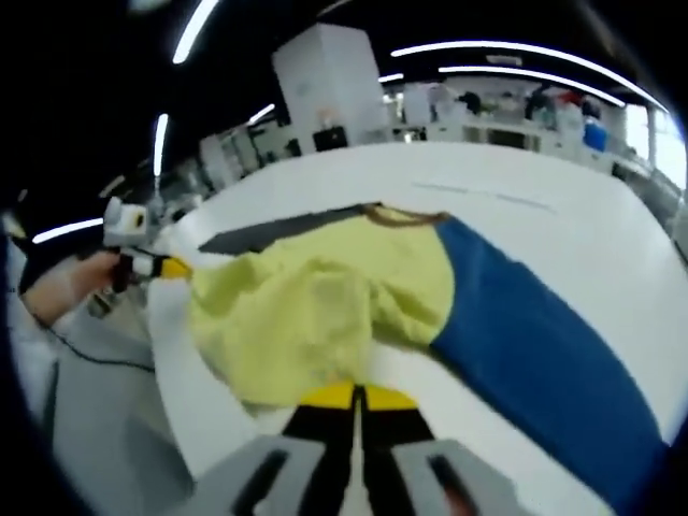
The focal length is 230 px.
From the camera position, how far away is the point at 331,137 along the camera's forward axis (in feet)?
7.40

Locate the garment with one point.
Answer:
(323, 306)

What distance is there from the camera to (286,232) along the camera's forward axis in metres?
0.40

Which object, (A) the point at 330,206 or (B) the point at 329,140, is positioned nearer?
(A) the point at 330,206

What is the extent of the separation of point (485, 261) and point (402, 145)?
35.18 inches

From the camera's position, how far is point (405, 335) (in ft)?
0.56

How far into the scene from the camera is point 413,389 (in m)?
0.14

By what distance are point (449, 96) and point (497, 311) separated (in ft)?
14.35

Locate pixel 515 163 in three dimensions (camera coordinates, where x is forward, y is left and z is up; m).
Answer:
(0.476, -0.473, 0.335)

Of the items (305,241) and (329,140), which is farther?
(329,140)

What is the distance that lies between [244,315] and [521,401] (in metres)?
0.24

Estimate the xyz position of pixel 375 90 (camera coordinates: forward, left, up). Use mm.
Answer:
(2341, -295, 2611)

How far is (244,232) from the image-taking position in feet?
1.57

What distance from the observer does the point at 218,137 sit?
414.5cm

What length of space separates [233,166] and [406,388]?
637.4 centimetres

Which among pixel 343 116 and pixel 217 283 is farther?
pixel 343 116

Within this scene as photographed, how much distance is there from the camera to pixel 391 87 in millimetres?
3816

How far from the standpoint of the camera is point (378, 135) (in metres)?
2.40
